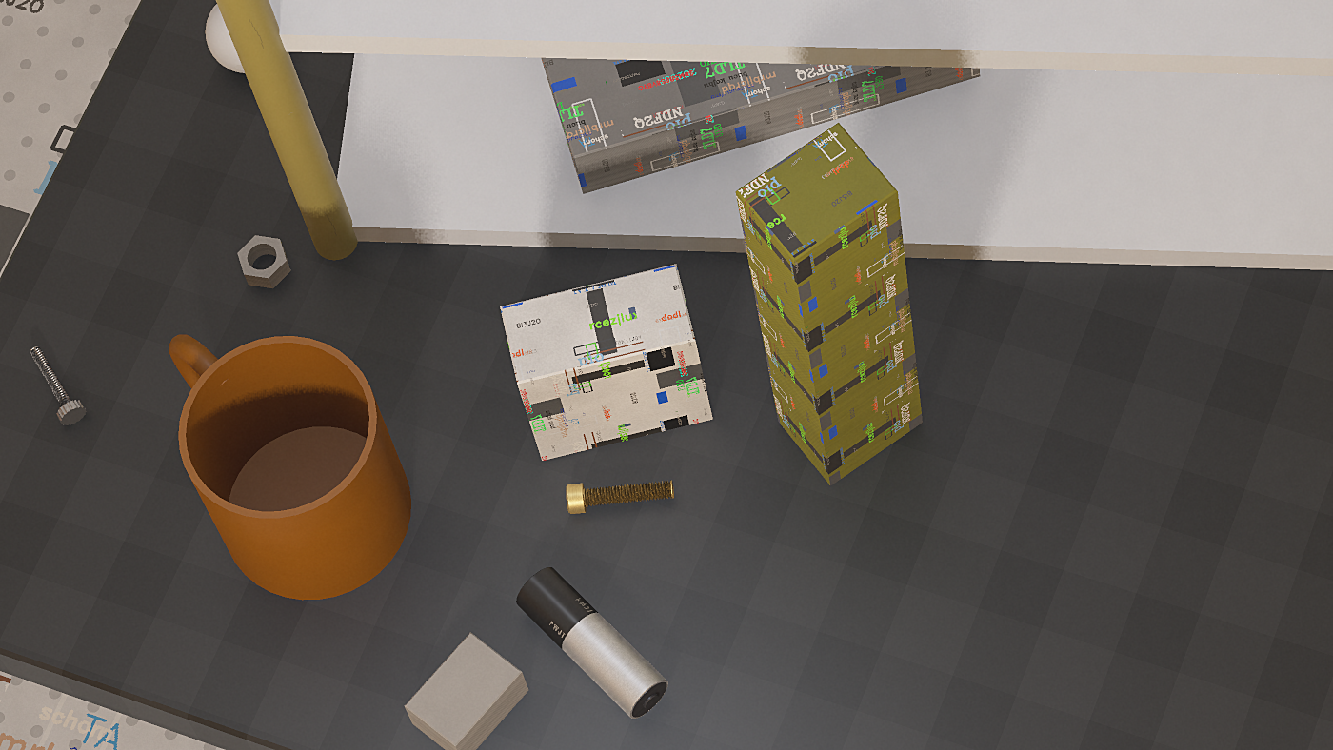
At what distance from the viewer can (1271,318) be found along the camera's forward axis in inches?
63.99

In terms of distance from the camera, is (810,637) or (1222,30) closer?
(1222,30)

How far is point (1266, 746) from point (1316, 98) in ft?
0.945

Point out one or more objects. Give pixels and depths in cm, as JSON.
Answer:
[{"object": "bolt", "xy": [614, 494], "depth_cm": 161.3}, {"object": "box", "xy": [833, 302], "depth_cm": 147.7}]

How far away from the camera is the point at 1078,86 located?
166.7 centimetres

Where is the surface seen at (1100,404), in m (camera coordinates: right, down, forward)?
(0.180, 0.012, 1.616)

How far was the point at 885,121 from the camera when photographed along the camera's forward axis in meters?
1.670

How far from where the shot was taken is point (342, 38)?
152.7 centimetres

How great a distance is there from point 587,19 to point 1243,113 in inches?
12.13

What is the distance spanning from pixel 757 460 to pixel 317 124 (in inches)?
10.13

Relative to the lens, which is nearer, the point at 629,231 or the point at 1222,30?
the point at 1222,30

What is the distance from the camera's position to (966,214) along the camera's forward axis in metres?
1.646

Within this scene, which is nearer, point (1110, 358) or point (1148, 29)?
point (1148, 29)

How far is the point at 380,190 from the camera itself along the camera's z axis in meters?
1.681

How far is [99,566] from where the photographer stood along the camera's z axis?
163.2cm

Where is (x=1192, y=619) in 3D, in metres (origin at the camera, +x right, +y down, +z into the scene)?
(0.212, 0.098, 1.571)

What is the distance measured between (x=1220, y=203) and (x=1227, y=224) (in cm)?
1.0

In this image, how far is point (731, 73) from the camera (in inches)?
64.91
